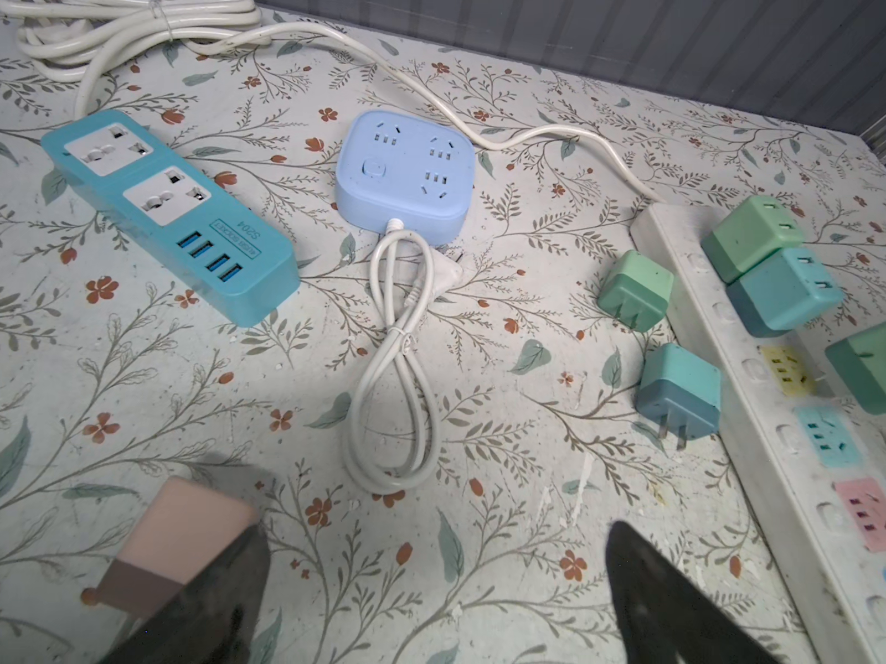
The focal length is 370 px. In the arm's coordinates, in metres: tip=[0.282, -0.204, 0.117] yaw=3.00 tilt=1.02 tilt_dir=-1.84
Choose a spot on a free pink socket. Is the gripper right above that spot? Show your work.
Free pink socket: at (863, 496)
Spot straight below the gripper: (390, 560)
Offset right in the image ~ 0.271 m
Offset up in the image ~ 0.028 m
Image right, in the arm's axes = (cos(yaw), sin(yaw)) = (cos(3.00), sin(3.00)) = (-0.990, 0.141)
Image up, in the arm's axes = (-sin(yaw), cos(yaw)) = (-0.141, -0.990)
Move = offset right * image right + offset up * image up = 0.271 * (-0.990, 0.141) + 0.028 * (-0.141, -0.990) = (-0.272, 0.010) m
Target = tip + move = (0.282, -0.204) + (-0.272, 0.010) = (0.010, -0.194) m
Distance to move = sqrt((-0.272)**2 + 0.010**2) = 0.272 m
Lined up (within 0.02 m)? 0.272 >= 0.02, so no
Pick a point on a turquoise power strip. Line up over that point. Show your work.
Turquoise power strip: at (187, 222)
Spot straight below the gripper: (390, 560)
Offset right in the image ~ -0.128 m
Offset up in the image ~ 0.155 m
Image right, in the arm's axes = (cos(yaw), sin(yaw)) = (cos(3.00), sin(3.00)) = (-0.990, 0.141)
Image up, in the arm's axes = (-sin(yaw), cos(yaw)) = (-0.141, -0.990)
Move = offset right * image right + offset up * image up = -0.128 * (-0.990, 0.141) + 0.155 * (-0.141, -0.990) = (0.105, -0.171) m
Target = tip + move = (0.282, -0.204) + (0.105, -0.171) = (0.387, -0.375) m
Distance to move = sqrt(0.105**2 + (-0.171)**2) = 0.201 m
Lined up already (within 0.02 m)? 0.201 >= 0.02, so no
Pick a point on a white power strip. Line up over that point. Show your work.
White power strip: at (825, 543)
Spot straight below the gripper: (390, 560)
Offset right in the image ~ 0.230 m
Offset up in the image ~ 0.005 m
Image right, in the arm's axes = (cos(yaw), sin(yaw)) = (cos(3.00), sin(3.00)) = (-0.990, 0.141)
Image up, in the arm's axes = (-sin(yaw), cos(yaw)) = (-0.141, -0.990)
Move = offset right * image right + offset up * image up = 0.230 * (-0.990, 0.141) + 0.005 * (-0.141, -0.990) = (-0.228, 0.027) m
Target = tip + move = (0.282, -0.204) + (-0.228, 0.027) = (0.054, -0.177) m
Distance to move = sqrt((-0.228)**2 + 0.027**2) = 0.230 m
Lined up already (within 0.02 m)? 0.230 >= 0.02, so no
